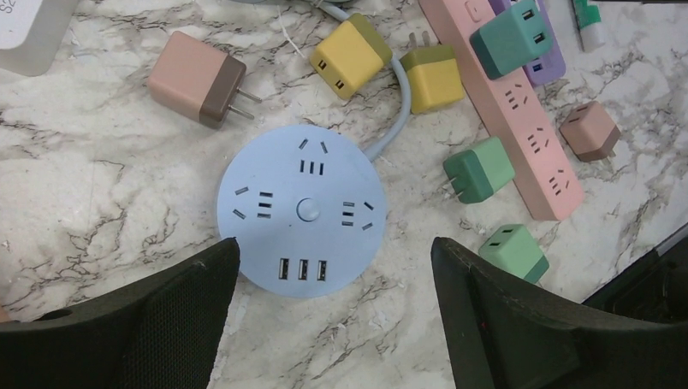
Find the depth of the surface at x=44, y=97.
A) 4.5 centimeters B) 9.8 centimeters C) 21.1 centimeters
C

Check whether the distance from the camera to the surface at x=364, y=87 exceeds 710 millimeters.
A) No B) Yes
A

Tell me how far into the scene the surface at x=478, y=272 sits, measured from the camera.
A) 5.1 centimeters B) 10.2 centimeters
B

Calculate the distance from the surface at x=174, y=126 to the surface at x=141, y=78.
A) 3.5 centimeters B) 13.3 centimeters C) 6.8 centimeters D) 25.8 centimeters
A

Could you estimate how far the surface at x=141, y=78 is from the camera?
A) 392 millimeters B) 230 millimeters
B

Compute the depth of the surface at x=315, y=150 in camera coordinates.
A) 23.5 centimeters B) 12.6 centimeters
A

